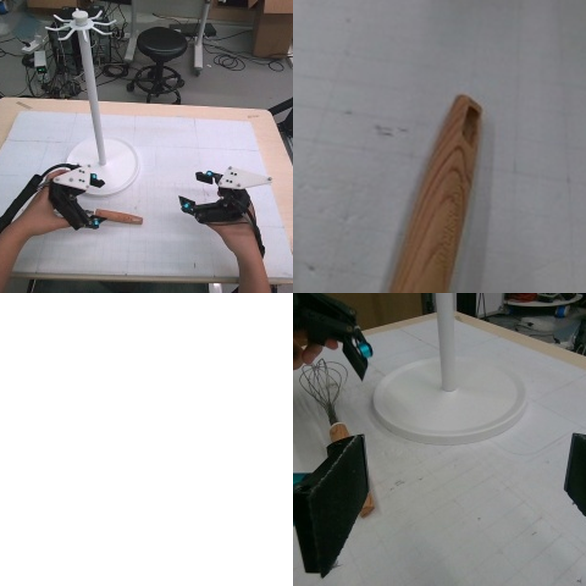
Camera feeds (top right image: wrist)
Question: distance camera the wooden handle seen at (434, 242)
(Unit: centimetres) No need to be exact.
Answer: The camera sees the wooden handle seen at (434, 242) at a depth of 15 cm.

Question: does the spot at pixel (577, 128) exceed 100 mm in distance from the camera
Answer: yes

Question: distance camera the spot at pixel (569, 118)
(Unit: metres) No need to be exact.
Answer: The camera sees the spot at pixel (569, 118) at a depth of 0.21 m.

